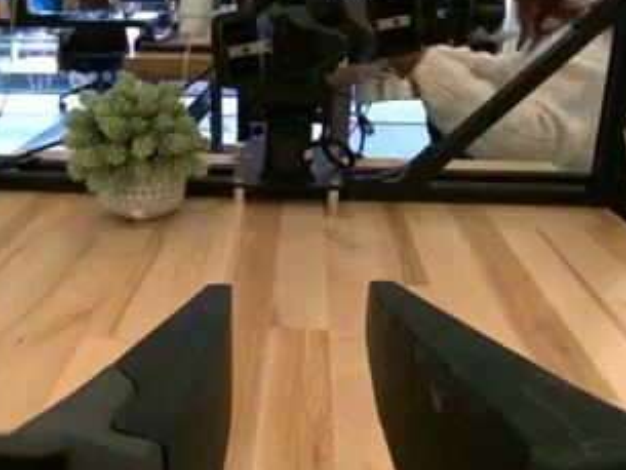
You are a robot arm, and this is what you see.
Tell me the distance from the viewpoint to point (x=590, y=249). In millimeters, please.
682mm from the camera.
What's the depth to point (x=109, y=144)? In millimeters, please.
Roughly 631mm.
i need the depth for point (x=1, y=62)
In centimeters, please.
Around 404.1cm.
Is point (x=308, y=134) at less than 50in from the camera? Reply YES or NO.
YES
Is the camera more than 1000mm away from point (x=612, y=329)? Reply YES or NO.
NO
